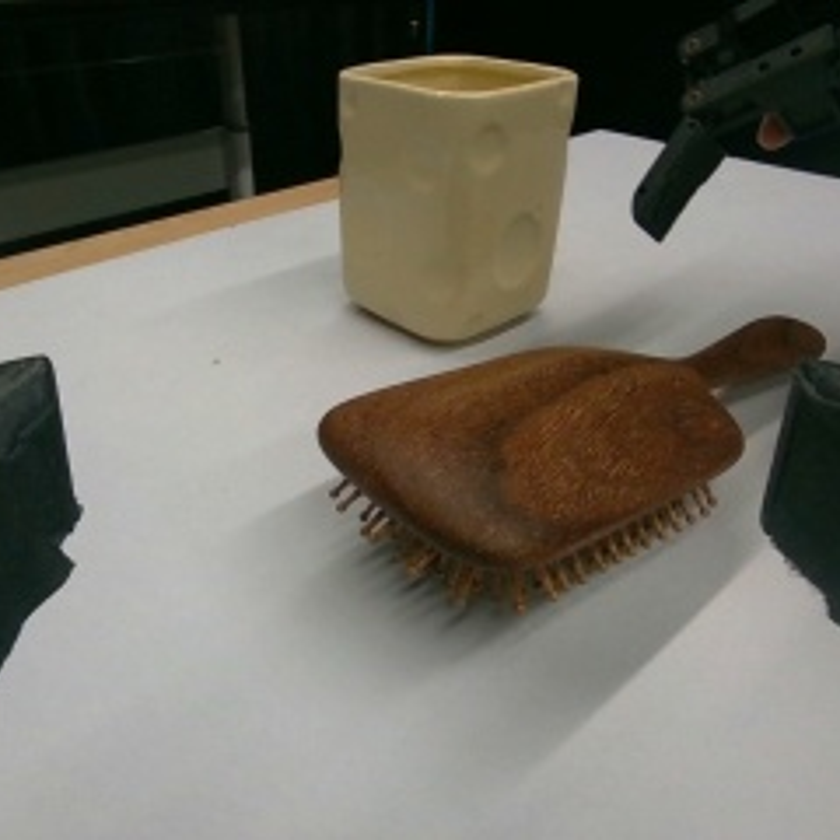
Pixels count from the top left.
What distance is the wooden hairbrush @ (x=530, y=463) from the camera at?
21.0 cm.
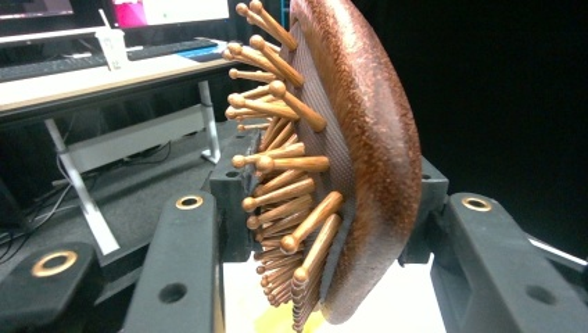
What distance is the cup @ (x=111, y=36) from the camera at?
105.7 cm.
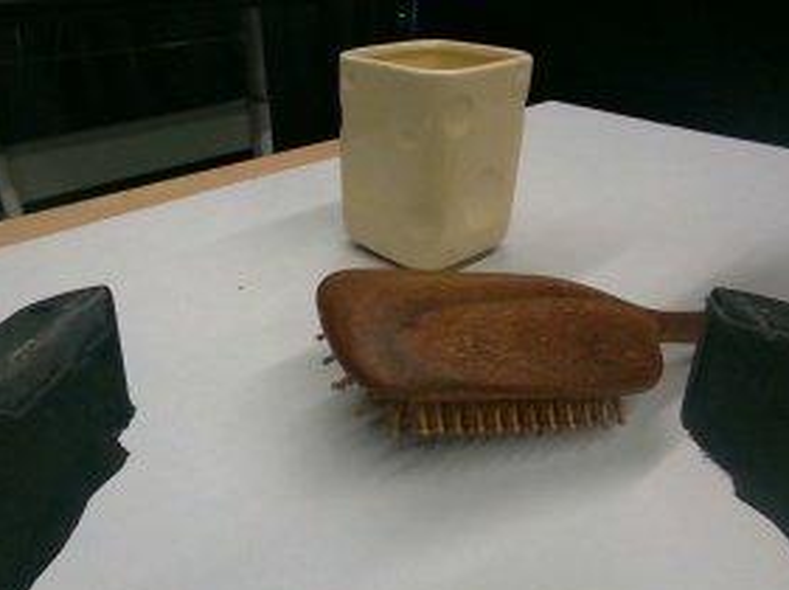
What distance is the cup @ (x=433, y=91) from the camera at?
28.6 cm.
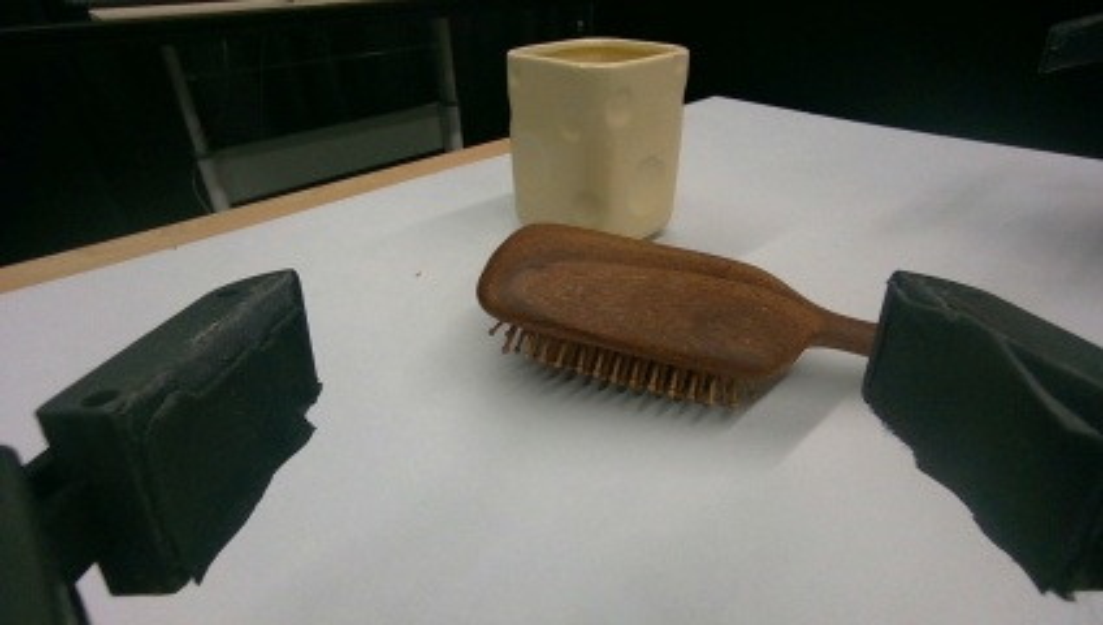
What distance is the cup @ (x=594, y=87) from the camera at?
28.0 cm.
